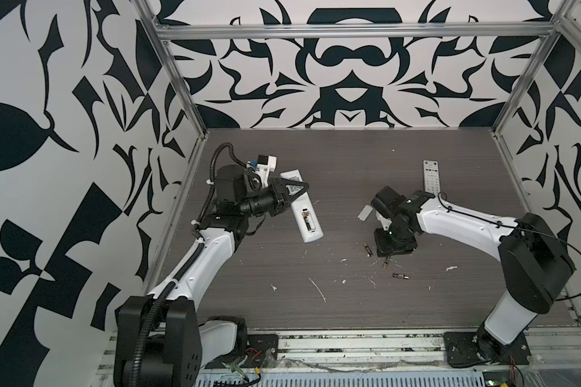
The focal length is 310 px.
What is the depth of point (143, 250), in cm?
91.1
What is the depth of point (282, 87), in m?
1.123
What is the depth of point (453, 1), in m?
0.901
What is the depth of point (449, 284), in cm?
86.7
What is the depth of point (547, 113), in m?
0.996
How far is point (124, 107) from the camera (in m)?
0.832
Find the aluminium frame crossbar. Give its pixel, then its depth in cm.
(162, 31), 93.9 cm
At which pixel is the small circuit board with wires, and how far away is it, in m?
(500, 386), 0.710 m
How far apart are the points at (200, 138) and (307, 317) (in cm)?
83.6
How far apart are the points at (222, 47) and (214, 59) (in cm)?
5.9
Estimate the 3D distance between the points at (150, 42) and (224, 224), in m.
0.695
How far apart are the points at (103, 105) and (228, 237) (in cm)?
49.1
